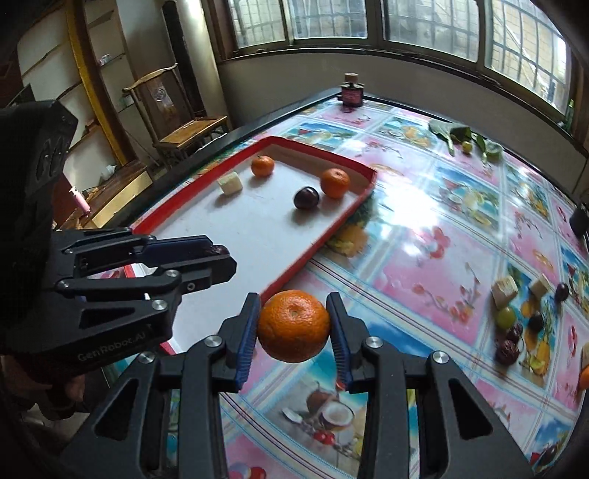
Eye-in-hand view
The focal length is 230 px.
How far does the camera sit from point (289, 418)? Roughly 138 mm.
Would you say point (370, 235) or point (237, 363) is farther from the camera? Point (370, 235).
Is the patterned worktop at pixel (423, 265) at a shallower depth than point (179, 271)? Write 1 for yes and 0 for no. 0
